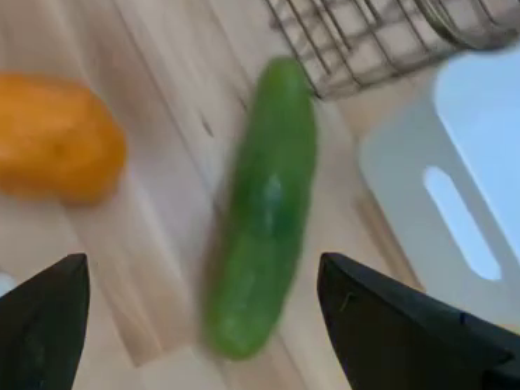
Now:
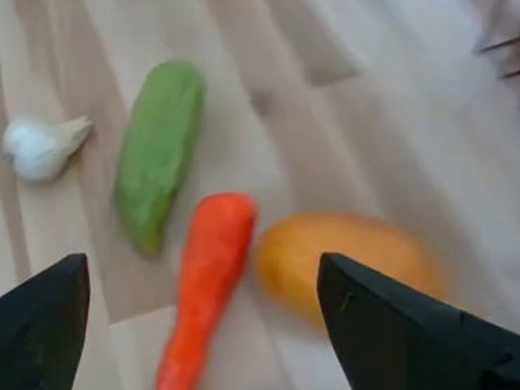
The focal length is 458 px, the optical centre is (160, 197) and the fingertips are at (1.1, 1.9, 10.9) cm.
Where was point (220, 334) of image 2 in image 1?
out of view
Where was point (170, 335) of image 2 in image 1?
out of view
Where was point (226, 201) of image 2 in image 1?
out of view
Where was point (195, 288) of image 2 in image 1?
out of view
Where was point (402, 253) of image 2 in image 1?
[79, 116]
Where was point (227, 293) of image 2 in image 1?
out of view
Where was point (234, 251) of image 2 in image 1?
out of view
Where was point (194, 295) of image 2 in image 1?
out of view
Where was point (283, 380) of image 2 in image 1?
out of view
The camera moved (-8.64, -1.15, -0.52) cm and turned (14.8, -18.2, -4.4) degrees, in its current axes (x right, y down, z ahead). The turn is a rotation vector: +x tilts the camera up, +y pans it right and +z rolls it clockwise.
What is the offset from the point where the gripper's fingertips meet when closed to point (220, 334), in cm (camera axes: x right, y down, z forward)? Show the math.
Same point in image 1: out of view, so can't triangulate
Depth by eye ≈ 26.2 cm
Right of the camera = (x - centre x) · depth / focal length = (220 - 160) · 26.2 / 458 = 3.4 cm
Down from the camera = (y - centre y) · depth / focal length = (334 - 197) · 26.2 / 458 = 7.8 cm
Offset = (right, down, depth) - fingertips = (3.4, 7.8, 26.2) - (1.1, 1.9, 10.9) = (2.3, 5.9, 15.3) cm
Is that point where the fingertips would close? no
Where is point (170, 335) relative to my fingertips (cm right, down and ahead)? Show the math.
Same point in image 1: out of view, so can't triangulate
Depth by eye ≈ 25.0 cm
Right of the camera = (x - centre x) · depth / focal length = (170 - 160) · 25.0 / 458 = 0.5 cm
Down from the camera = (y - centre y) · depth / focal length = (335 - 197) · 25.0 / 458 = 7.5 cm
Offset = (right, down, depth) - fingertips = (0.5, 7.5, 25.0) - (1.1, 1.9, 10.9) = (-0.6, 5.6, 14.1) cm
Is that point where the fingertips would close? no
